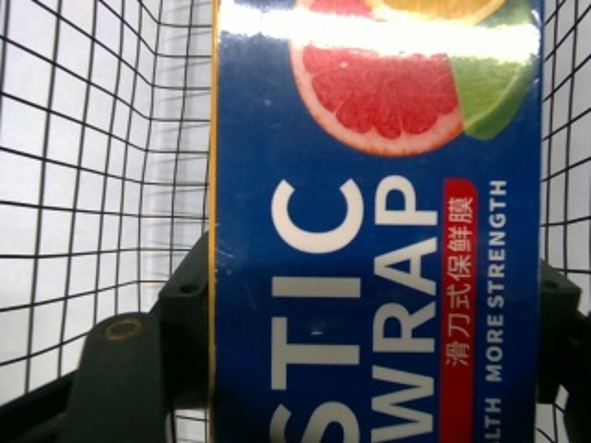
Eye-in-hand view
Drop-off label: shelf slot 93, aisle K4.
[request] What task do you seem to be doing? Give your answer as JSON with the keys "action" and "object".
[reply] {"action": "picking up or placing in a wire basket", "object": "plastic wrap box"}
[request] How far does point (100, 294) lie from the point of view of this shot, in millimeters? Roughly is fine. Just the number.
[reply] 181
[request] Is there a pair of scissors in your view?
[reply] No, there are no scissors in view.
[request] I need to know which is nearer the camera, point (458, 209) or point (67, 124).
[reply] point (458, 209)
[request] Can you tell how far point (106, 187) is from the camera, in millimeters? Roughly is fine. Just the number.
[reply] 174
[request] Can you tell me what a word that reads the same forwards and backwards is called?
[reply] A palindrome
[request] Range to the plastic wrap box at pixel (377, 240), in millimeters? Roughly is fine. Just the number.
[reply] 55
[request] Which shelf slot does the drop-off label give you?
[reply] The label gives shelf slot 93.
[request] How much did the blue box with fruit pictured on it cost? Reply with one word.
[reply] Unknown
